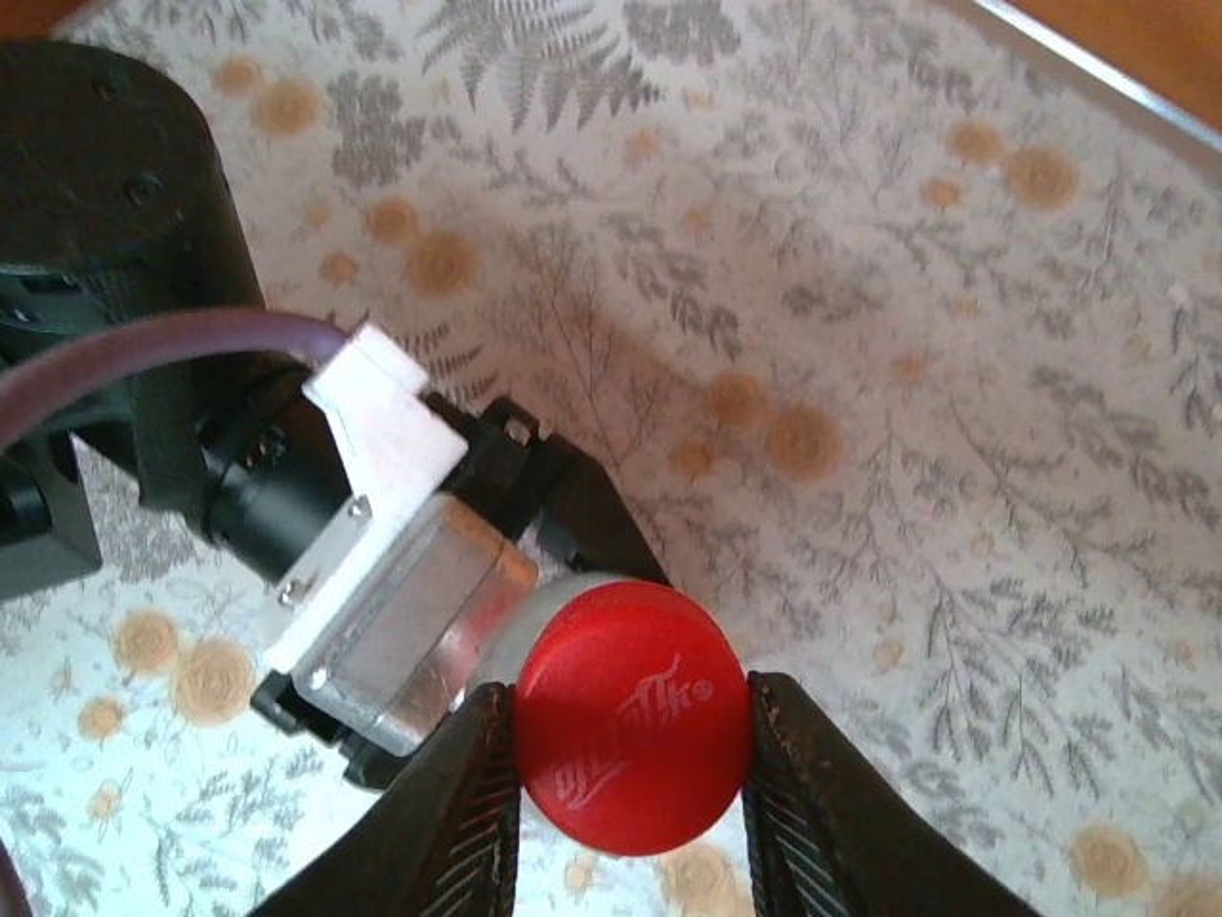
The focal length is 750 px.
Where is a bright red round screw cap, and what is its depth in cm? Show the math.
Location: (634, 702)
Edge pixels: (632, 581), (632, 854)
Apparent size = 854 - 581 = 273 px
Physical size ~ 3.2 cm
Distance = focal length * physical size / apparent size = 750 * 3.2 / 273 = 8.8 cm
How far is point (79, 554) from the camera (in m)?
0.20
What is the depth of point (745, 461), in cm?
36.7
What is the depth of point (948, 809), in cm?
32.0
